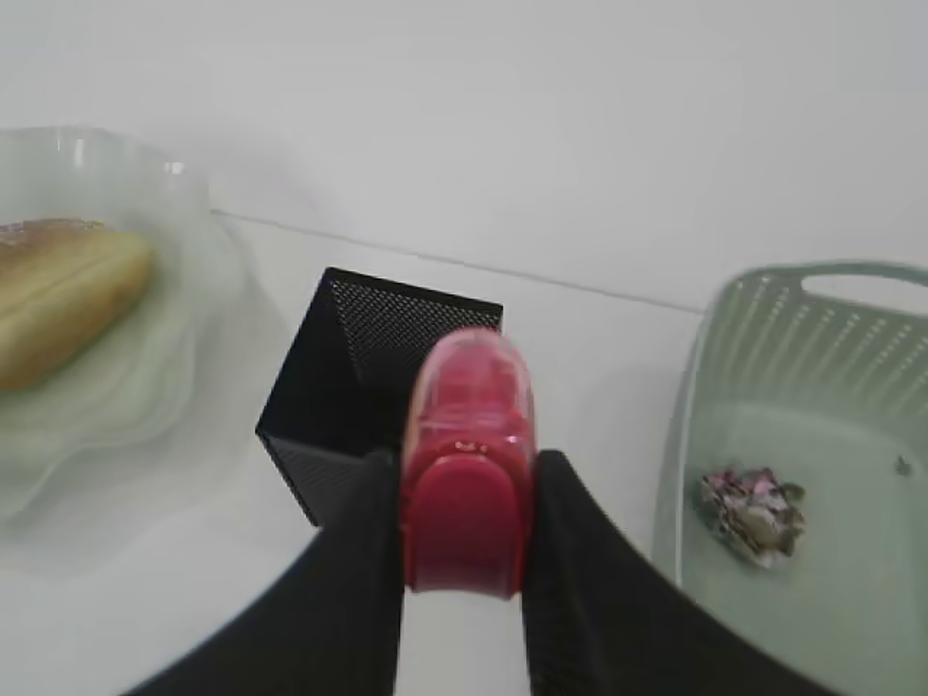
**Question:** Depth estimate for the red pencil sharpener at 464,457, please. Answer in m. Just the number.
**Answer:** 0.099

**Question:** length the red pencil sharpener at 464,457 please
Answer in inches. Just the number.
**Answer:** 1.7

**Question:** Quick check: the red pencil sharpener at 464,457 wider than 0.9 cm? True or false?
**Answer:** True.

